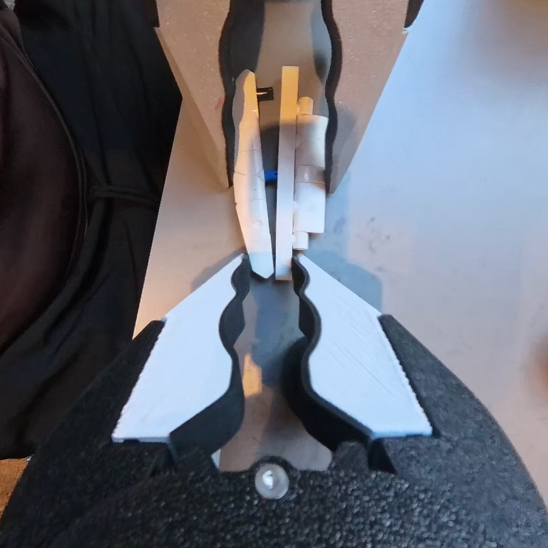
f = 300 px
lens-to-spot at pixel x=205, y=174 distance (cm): 15.8
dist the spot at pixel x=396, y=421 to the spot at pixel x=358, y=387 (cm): 1.1
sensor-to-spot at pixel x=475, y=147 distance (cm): 15.3
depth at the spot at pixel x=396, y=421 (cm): 6.4
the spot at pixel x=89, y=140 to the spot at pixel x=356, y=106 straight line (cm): 23.9
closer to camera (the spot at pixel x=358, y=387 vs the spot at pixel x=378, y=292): spot at pixel x=358, y=387
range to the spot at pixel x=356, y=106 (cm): 11.8
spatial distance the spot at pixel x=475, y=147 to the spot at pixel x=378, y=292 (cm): 8.6
